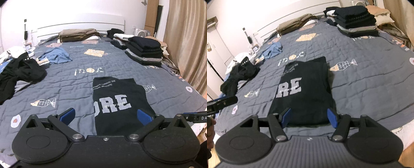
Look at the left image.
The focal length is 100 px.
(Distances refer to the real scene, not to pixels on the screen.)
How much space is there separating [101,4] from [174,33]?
1.438m

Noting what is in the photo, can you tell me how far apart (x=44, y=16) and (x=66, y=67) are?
1.524 meters

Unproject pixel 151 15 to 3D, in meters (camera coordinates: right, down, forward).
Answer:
(0.974, -1.478, 1.488)

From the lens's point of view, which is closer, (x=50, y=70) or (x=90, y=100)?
(x=90, y=100)

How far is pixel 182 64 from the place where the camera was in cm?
116.3

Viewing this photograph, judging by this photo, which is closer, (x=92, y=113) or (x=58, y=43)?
(x=92, y=113)

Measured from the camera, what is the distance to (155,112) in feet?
1.293

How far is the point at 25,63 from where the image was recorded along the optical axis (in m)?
0.474

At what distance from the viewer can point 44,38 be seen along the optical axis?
140.1 centimetres

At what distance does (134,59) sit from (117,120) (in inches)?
27.69

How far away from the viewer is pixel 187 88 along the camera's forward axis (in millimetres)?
569

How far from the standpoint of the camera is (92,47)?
1.122 metres

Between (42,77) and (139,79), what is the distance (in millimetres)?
636

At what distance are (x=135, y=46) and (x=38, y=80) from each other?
84.7 cm

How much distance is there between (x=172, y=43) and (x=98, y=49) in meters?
1.313

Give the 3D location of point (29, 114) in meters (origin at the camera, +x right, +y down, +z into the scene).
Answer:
(-0.333, 0.129, 0.311)

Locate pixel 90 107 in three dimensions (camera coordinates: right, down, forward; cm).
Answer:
(-6.5, 9.6, 39.8)

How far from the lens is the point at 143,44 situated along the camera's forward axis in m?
0.728

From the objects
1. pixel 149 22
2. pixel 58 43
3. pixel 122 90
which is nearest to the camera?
pixel 122 90

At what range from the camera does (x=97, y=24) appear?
157.0cm

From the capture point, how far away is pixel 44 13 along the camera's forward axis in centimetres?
113.6

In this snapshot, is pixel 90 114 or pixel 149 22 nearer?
pixel 90 114

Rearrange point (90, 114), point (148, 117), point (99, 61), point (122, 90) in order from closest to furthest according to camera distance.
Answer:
point (148, 117) < point (90, 114) < point (122, 90) < point (99, 61)
